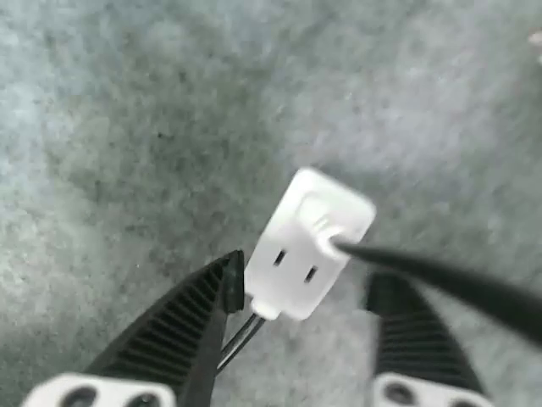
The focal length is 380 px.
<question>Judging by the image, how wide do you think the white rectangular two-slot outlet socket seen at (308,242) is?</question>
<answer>About 3.3 centimeters.</answer>
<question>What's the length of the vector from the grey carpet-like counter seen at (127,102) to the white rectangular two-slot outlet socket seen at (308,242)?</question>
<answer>About 8.9 centimeters.</answer>
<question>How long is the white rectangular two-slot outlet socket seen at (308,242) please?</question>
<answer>About 5.9 centimeters.</answer>
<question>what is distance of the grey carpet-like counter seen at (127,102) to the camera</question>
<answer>About 15.1 centimeters.</answer>
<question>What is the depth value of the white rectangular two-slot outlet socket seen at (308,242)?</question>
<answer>About 14.4 centimeters.</answer>
